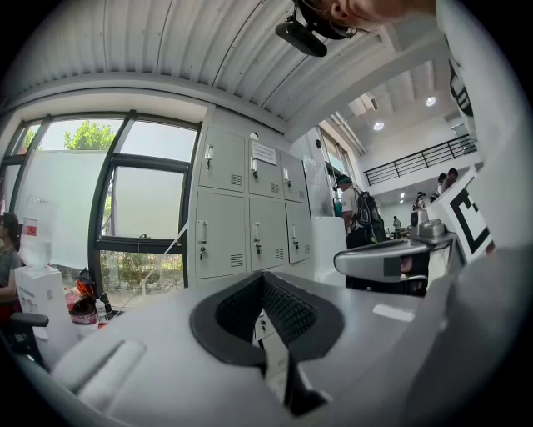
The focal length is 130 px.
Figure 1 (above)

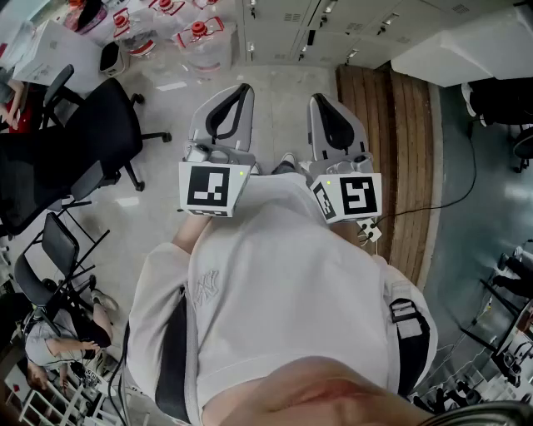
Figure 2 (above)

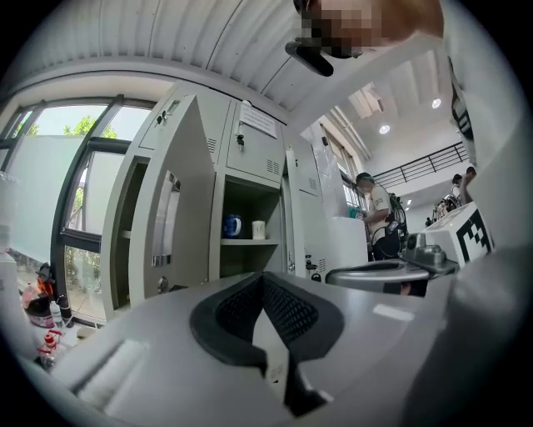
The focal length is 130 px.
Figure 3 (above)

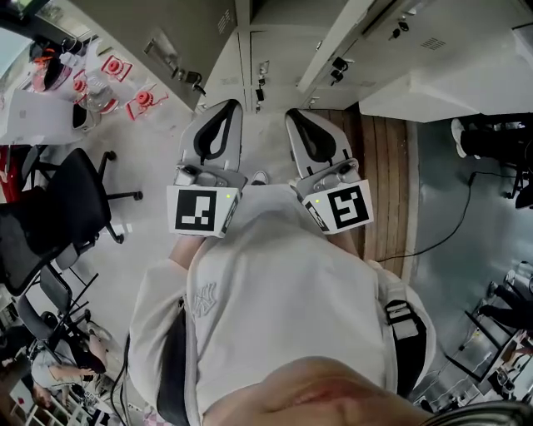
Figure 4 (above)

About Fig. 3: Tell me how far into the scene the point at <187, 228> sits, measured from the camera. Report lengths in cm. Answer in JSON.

{"estimate_cm": 18.5}

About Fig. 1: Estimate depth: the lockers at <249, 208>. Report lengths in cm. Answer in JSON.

{"estimate_cm": 71.5}

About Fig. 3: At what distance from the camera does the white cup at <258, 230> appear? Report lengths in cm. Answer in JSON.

{"estimate_cm": 41.9}

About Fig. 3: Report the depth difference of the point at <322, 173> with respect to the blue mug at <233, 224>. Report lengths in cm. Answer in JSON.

{"estimate_cm": 40.1}

